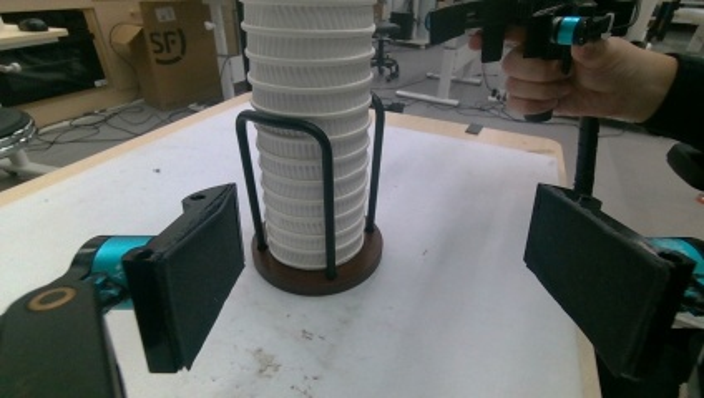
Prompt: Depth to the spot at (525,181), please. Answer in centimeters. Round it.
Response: Looks like 42 centimeters.

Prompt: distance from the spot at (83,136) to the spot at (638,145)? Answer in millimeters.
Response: It's about 3246 millimeters.

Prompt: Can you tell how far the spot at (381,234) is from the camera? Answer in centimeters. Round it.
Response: 31 centimeters, roughly.

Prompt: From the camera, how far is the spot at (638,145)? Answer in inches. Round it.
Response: I'd estimate 84 inches.

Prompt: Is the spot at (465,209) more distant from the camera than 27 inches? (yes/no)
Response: no

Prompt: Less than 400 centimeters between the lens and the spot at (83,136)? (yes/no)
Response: yes

